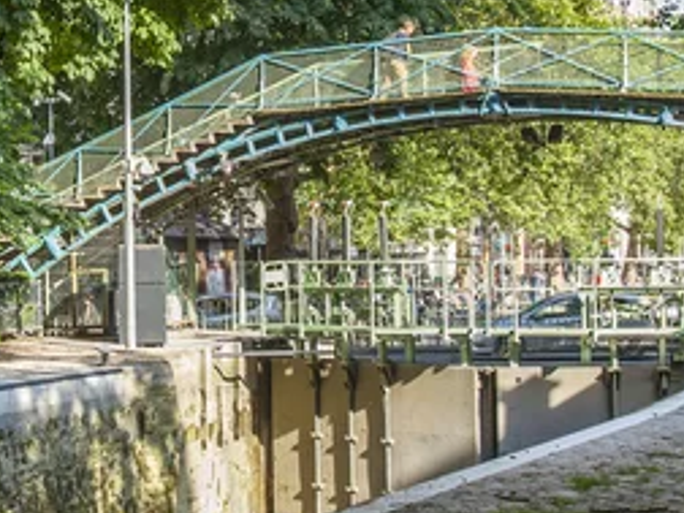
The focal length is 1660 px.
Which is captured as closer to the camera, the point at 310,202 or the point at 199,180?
the point at 199,180

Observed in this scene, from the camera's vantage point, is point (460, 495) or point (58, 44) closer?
point (460, 495)

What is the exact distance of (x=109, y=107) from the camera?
1388 inches

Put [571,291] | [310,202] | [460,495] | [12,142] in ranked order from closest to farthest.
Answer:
[460,495] < [12,142] < [571,291] < [310,202]

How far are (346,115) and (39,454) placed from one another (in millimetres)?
14165

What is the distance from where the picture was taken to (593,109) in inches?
1139

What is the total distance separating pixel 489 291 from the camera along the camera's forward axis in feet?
91.5

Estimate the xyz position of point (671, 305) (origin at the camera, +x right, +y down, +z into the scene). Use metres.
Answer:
(5.34, 0.79, 27.17)

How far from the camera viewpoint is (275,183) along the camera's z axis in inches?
1408

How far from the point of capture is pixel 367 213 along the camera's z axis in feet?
135

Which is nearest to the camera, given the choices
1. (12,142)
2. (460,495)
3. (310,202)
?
(460,495)

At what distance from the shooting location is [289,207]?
36.3 meters

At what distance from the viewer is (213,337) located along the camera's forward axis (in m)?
30.6

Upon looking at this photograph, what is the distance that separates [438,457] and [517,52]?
7112 mm

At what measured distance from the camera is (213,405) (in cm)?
2434

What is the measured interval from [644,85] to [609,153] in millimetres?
21943

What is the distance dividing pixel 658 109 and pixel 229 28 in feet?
30.1

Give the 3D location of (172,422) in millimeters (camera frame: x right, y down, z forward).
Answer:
(-2238, 2182, 21836)

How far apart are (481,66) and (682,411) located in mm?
12222

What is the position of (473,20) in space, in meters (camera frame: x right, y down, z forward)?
(2.98, -5.36, 37.74)

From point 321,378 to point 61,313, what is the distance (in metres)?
5.39

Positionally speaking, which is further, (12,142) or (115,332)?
(115,332)

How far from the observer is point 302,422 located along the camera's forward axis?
92.9 ft
